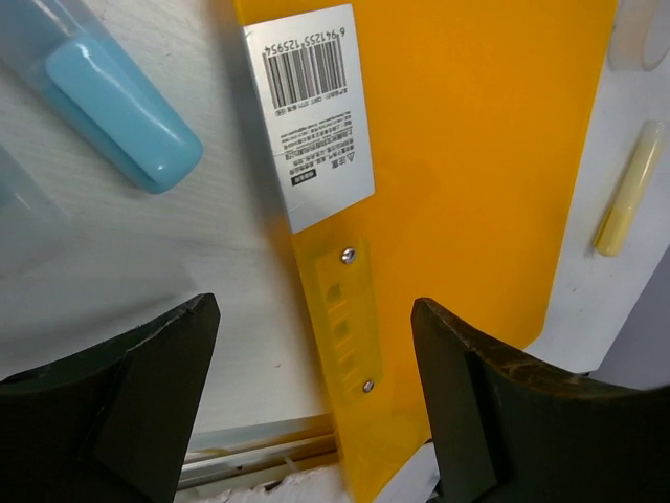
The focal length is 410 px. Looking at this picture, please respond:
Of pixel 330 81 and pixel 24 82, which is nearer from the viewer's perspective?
pixel 24 82

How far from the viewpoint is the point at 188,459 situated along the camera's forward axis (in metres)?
0.20

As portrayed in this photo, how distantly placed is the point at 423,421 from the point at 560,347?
23.0 cm

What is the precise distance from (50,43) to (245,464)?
8.62 inches

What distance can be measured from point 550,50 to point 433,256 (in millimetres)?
129

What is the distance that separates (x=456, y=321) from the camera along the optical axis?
10.9 centimetres

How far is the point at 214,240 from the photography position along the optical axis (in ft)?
0.51

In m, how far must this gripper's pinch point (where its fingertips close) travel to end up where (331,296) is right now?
0.03

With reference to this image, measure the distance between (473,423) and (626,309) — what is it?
1.890ft

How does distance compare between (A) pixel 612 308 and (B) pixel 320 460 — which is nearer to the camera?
(B) pixel 320 460

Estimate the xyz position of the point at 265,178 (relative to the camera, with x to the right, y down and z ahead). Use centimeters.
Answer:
(-2.4, -2.9, 15.7)

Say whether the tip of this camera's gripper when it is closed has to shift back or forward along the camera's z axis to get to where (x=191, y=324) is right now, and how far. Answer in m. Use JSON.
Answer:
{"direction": "back", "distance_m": 0.029}

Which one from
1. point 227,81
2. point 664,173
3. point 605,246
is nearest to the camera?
point 227,81

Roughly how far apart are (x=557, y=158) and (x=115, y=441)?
0.29m

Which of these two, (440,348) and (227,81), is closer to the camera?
(440,348)

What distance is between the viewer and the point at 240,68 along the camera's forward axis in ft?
0.45

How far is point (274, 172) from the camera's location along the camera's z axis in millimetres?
158

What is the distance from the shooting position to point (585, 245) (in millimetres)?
367

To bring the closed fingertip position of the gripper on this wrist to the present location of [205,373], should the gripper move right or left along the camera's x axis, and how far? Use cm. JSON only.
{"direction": "left", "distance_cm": 3.5}

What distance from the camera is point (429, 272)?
23.8 cm

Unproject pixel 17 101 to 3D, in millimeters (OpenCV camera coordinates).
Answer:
(-81, -40, 106)

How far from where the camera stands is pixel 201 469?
213 millimetres

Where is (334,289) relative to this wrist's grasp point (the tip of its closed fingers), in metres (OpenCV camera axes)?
(0.009, -0.002, 0.033)

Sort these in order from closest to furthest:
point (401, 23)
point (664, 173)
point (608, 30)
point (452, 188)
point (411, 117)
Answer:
point (401, 23) < point (411, 117) < point (452, 188) < point (608, 30) < point (664, 173)

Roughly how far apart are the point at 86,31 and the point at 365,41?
96 mm

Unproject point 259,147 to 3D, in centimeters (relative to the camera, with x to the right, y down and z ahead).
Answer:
(-2.5, -4.0, 15.1)

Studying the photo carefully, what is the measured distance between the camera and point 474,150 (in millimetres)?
219
